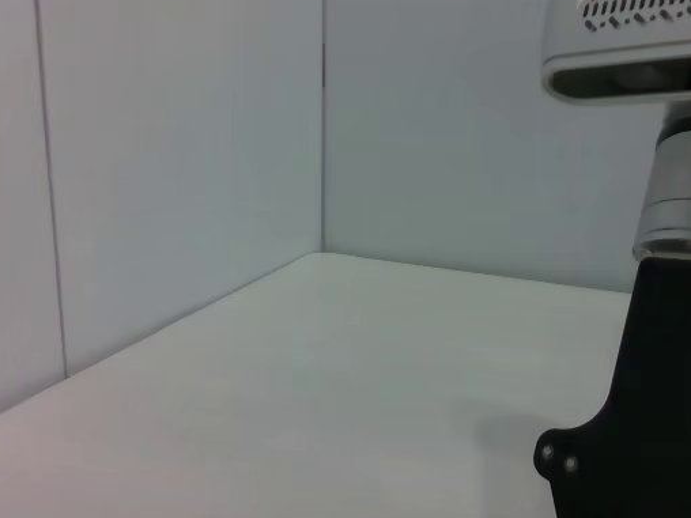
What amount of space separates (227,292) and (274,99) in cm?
19.0

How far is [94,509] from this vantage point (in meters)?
0.436

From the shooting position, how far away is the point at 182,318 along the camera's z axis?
710mm

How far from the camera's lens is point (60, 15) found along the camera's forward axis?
0.539 meters

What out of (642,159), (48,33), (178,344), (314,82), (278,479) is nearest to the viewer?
(278,479)

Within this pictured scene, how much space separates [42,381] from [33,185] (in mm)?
135

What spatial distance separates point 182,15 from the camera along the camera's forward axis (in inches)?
25.58

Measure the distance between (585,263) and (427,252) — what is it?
0.165m

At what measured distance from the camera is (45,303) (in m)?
0.566

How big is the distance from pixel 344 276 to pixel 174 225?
21.8 cm

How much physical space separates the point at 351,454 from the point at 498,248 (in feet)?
1.359

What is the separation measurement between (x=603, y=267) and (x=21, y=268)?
21.27 inches

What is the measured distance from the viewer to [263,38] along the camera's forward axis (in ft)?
2.496

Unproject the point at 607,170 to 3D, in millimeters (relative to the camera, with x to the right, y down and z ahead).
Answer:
(251, -85, 791)

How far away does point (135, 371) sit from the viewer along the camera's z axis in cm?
60.1

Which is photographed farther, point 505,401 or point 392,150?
point 392,150

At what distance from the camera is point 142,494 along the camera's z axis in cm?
45.0

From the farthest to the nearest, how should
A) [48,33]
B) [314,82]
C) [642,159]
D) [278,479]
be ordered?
[314,82] > [642,159] > [48,33] > [278,479]

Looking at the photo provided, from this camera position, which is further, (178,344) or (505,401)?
(178,344)

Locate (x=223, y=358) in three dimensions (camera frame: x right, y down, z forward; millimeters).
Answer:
(-92, 75, 631)

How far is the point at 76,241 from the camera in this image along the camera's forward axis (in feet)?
1.913

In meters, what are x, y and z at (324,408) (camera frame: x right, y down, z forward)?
(-0.014, 0.100, 0.551)

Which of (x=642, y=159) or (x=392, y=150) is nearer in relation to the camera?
(x=642, y=159)
